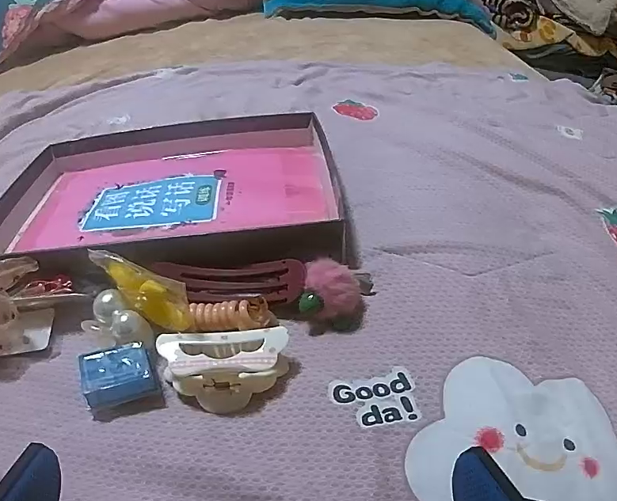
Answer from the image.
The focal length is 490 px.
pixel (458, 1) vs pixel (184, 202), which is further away Pixel (458, 1).
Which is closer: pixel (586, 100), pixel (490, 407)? Pixel (490, 407).
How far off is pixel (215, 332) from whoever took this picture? 303 mm.
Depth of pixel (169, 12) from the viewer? 1287 mm.
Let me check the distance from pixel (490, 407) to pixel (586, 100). 639 mm.
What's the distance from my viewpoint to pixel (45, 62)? 1171 mm.
